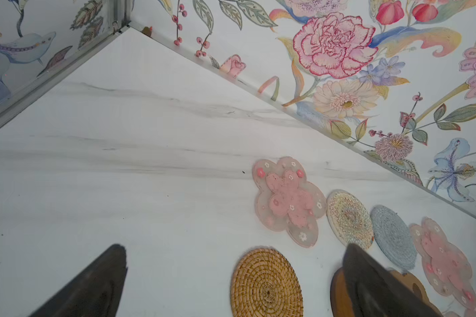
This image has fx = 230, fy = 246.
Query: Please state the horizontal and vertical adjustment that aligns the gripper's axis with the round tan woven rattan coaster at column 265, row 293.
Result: 4.3 cm to the right, then 22.7 cm down
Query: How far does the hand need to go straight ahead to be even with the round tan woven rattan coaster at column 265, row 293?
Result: 11.5 cm
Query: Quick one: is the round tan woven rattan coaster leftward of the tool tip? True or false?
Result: false
